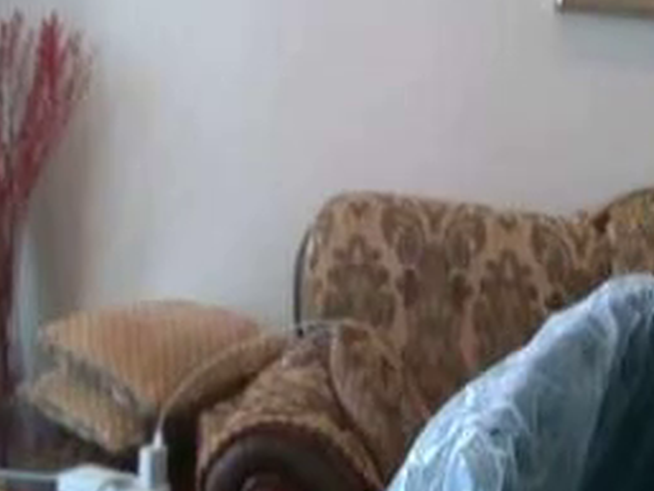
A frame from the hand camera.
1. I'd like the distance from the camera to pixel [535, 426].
roughly 0.23 m
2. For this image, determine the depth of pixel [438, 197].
roughly 2.32 m
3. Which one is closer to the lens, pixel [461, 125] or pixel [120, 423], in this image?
pixel [120, 423]
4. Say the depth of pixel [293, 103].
roughly 2.33 m
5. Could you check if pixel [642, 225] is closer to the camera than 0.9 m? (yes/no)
no
